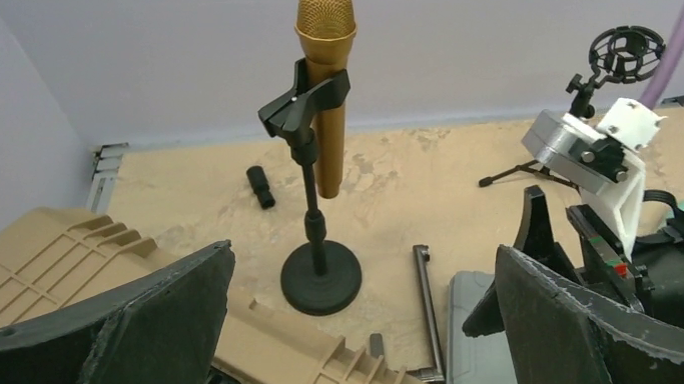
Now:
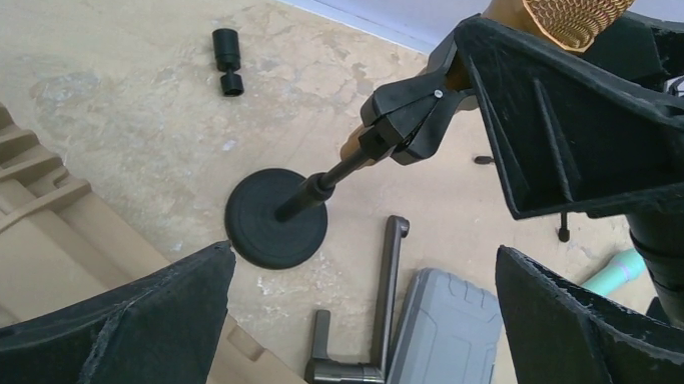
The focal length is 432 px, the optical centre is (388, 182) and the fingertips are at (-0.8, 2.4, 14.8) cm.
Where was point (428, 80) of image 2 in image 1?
[286, 95]
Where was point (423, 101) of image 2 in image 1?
[287, 106]
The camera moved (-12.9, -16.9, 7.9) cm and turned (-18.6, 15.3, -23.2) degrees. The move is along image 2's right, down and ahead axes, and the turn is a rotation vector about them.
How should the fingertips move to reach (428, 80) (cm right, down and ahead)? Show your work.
In image 1: (286, 95)
Lens distortion: small
Without the rotation = (286, 95) rotated by (18.6, -15.3, 23.2) degrees = (217, -155)
Disparity in y = -155 − 80 = -235 px
Pixels from centre = -155 − 182 = -337 px
Depth = (focal length × move down − pixels from centre × move ahead) ÷ disparity = (432 × (-16.9) − (-337) × 7.9) ÷ (-235) = (-7300.8 − (-2662.3)) ÷ (-235) = -4638.5 ÷ (-235) = 19.7 cm
Right of the camera = (x − centre x) × depth ÷ focal length = (428 − 388) × 19.7 ÷ 432 = 1.8 cm
Down from the camera = (y − centre y) × depth ÷ focal length = (80 − 182) × 19.7 ÷ 432 = -4.7 cm
Offset = (right, down, depth) − fingertips = (1.8, -4.7, 19.7) − (-0.8, 2.4, 14.8) = (2.6, -7.1, 4.9) cm
Between the fingers? no
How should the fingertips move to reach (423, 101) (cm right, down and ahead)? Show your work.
In image 1: (287, 106)
Lens distortion: small
Without the rotation = (287, 106) rotated by (18.6, -15.3, 23.2) degrees = (214, -139)
Disparity in y = -139 − 101 = -240 px
Pixels from centre = -139 − 182 = -321 px
Depth = (focal length × move down − pixels from centre × move ahead) ÷ disparity = (432 × (-16.9) − (-321) × 7.9) ÷ (-240) = (-7300.8 − (-2535.9)) ÷ (-240) = -4764.9 ÷ (-240) = 19.9 cm
Right of the camera = (x − centre x) × depth ÷ focal length = (423 − 388) × 19.9 ÷ 432 = 1.6 cm
Down from the camera = (y − centre y) × depth ÷ focal length = (101 − 182) × 19.9 ÷ 432 = -3.7 cm
Offset = (right, down, depth) − fingertips = (1.6, -3.7, 19.9) − (-0.8, 2.4, 14.8) = (2.4, -6.1, 5.1) cm
Between the fingers? no
